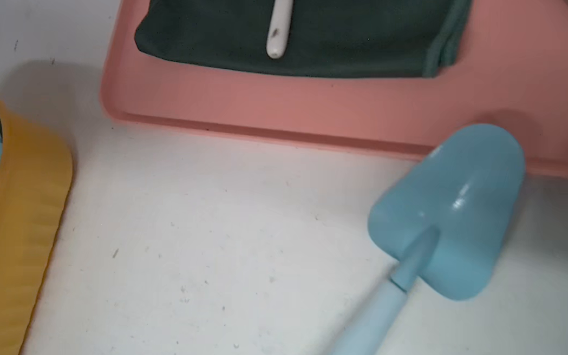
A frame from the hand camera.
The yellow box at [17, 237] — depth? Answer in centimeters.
It's 28.4 cm away.
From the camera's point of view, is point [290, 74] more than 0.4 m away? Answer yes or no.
No.
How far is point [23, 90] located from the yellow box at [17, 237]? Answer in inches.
My estimate is 6.5 in.
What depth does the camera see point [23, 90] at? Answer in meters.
Roughly 0.381 m.
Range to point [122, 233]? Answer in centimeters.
Approximately 29.9 cm.
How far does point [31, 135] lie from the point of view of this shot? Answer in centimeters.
29.1 cm, roughly.
